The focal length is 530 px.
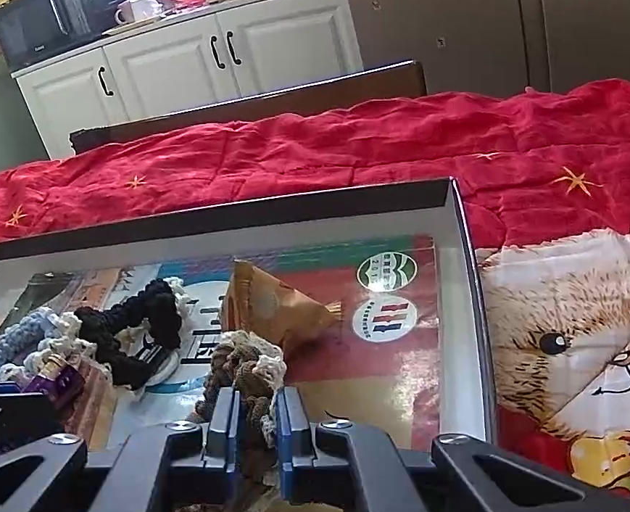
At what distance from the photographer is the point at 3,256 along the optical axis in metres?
0.34

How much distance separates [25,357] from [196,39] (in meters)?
1.59

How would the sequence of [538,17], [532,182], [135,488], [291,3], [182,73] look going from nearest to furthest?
[135,488]
[532,182]
[538,17]
[291,3]
[182,73]

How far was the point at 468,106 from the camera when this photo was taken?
42.1 centimetres

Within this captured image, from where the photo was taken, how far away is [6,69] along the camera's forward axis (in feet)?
6.17

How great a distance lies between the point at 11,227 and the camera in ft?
1.46

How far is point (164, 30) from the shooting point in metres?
1.63

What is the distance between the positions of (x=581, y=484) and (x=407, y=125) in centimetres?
37.7

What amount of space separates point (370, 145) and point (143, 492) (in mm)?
363

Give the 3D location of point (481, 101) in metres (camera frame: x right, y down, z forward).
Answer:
(0.143, -0.131, 0.435)

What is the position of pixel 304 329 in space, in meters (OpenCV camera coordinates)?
(-0.004, 0.030, 0.219)

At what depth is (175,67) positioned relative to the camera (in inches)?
66.98

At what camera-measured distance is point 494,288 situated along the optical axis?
0.25 m

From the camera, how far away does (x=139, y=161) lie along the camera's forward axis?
1.609 feet

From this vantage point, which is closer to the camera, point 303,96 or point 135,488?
point 135,488

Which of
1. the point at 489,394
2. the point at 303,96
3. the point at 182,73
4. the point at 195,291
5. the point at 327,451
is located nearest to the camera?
the point at 327,451

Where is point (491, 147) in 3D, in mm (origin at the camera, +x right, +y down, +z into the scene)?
(128, -77, 369)

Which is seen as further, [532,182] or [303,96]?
[303,96]

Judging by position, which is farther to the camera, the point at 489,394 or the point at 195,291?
the point at 195,291

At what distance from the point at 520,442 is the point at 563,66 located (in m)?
1.19

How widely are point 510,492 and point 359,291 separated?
7.18 inches

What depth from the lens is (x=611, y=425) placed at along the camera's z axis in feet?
0.56

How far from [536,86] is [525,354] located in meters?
1.15
